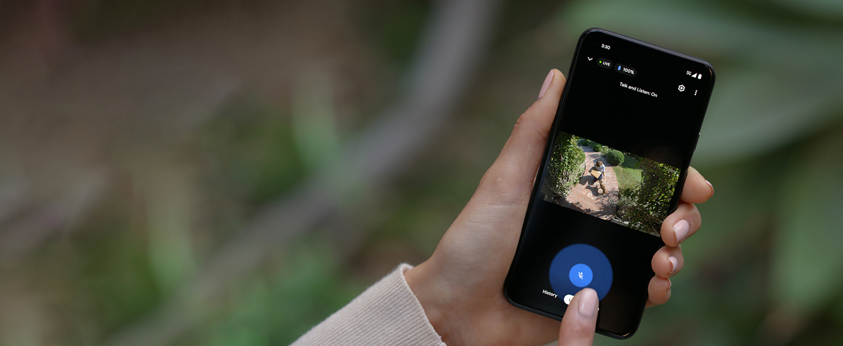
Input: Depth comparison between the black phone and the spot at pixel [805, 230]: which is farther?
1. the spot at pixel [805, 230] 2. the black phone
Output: 1.
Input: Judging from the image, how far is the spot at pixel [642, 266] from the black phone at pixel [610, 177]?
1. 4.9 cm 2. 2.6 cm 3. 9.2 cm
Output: 1.
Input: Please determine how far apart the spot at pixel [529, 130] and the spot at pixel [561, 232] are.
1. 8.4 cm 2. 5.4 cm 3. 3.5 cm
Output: 2.
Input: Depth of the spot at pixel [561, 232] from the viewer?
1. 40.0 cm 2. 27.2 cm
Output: 2.
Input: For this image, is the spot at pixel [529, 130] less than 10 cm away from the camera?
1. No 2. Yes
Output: 1.
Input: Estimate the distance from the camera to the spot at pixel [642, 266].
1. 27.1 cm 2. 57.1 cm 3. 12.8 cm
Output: 1.
